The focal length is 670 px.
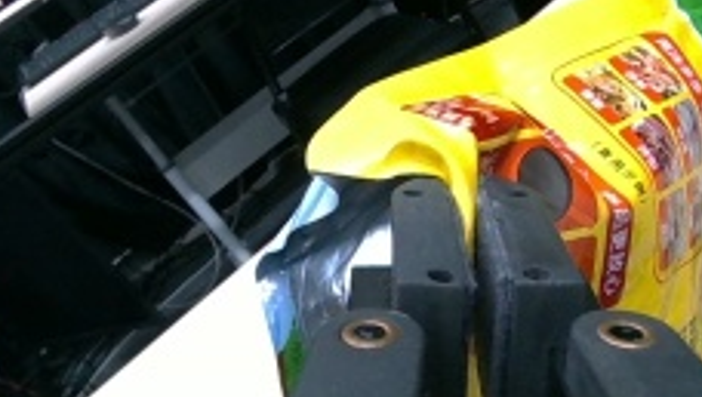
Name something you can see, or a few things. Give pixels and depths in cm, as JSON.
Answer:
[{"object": "bag", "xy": [657, 127], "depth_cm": 14.7}]

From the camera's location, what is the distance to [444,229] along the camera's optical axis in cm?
9.7

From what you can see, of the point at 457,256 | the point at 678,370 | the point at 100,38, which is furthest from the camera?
the point at 100,38

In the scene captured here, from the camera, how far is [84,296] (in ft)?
5.842

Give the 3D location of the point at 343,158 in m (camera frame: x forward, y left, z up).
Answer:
(0.139, 0.001, 0.008)

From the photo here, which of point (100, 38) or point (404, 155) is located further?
point (100, 38)

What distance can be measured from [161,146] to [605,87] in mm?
1717

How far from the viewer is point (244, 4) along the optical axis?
3.821ft

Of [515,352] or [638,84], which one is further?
[638,84]

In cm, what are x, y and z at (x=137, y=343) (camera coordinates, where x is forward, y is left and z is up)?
(187.2, 57.8, -39.8)

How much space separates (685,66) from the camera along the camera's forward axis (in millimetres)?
160

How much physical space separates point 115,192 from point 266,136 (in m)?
0.521

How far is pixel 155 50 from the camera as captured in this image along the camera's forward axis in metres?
1.162

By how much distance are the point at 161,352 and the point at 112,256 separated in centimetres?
163.8

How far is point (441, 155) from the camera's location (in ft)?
0.398

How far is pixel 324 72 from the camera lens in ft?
5.194

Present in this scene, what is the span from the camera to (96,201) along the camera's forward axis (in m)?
2.037

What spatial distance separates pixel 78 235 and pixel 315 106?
2.226 feet
